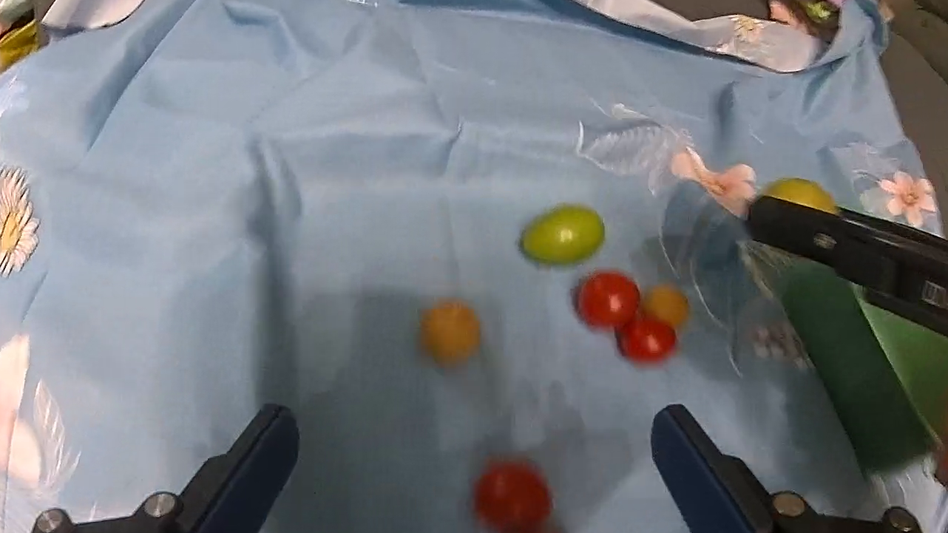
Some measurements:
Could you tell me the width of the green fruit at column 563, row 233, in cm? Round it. 3
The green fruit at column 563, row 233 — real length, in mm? 45
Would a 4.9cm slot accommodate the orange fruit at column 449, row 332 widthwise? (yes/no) yes
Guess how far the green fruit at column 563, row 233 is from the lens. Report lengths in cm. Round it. 23
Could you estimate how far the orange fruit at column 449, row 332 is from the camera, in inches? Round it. 7
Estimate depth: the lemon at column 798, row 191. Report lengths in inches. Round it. 7
